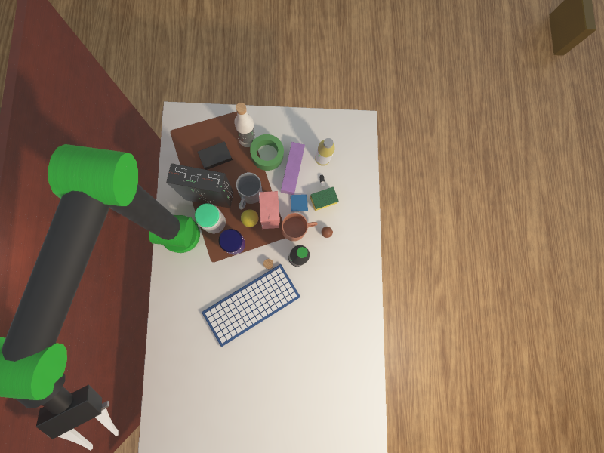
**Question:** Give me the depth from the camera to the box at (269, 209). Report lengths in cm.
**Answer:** 104.3

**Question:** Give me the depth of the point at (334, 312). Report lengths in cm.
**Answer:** 116.2

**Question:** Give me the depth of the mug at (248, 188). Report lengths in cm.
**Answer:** 120.1

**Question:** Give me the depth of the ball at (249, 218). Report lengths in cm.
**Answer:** 113.0

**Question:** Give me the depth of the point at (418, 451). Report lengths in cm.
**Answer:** 178.8

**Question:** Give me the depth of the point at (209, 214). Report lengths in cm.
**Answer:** 104.5

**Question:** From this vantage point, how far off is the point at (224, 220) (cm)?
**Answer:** 114.7

